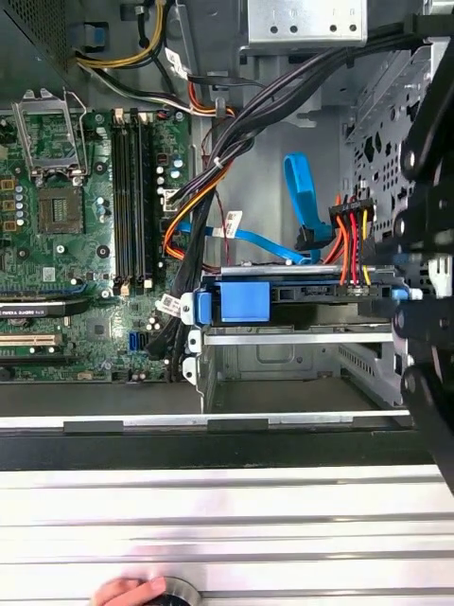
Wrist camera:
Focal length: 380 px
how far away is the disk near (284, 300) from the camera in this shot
~21.0 cm
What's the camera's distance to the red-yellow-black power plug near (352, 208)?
~20.9 cm
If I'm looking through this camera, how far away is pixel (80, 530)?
~37.9 cm
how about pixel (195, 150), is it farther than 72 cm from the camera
no
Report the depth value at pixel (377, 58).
~26.5 cm
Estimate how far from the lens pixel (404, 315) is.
~10.6 cm
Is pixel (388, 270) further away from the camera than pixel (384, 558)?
no
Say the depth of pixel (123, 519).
~37.8 cm
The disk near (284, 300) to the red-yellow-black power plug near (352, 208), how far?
~6.3 cm
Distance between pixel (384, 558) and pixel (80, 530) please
~31.2 cm
